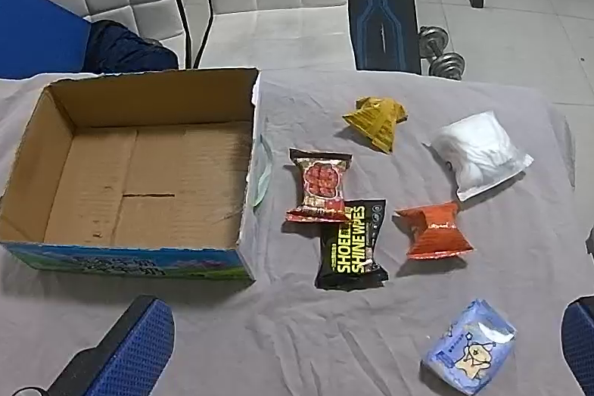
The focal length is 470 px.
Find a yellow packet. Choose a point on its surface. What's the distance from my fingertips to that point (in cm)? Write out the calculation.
Where the fingertips would meet: at (371, 293), depth ≈ 12.9 cm
Yellow packet: at (377, 119), depth ≈ 66.4 cm
Forward = object depth − fingertip depth = 66.4 − 12.9 = 53.5 cm
Right of the fingertips ≈ 1.3 cm
Down from the fingertips ≈ -10.3 cm
Straight-line distance = √(forward² + right² + down²) = √(53.5² + 1.3² + (-10.3)²) = 54.5 cm
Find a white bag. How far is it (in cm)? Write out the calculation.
Location: (481, 155)
Edges: (461, 119), (499, 186)
Size in pixels = √((499 − 461)² + (186 − 119)²) = 77 px
Physical size ≈ 11.4 cm
Depth = focal length × physical size ÷ size in pixels = 470 × 11.4 ÷ 77 = 69.6 cm
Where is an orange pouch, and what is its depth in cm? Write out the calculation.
Location: (436, 231)
Edges: (430, 205), (439, 259)
Size in pixels = √((439 − 430)² + (259 − 205)²) = 55 px
Physical size ≈ 7.2 cm
Depth = focal length × physical size ÷ size in pixels = 470 × 7.2 ÷ 55 = 61.5 cm
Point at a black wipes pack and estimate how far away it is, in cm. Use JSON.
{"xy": [354, 246], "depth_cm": 57.1}
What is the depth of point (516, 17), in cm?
197.3
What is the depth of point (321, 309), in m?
0.53
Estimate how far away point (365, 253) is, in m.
0.57
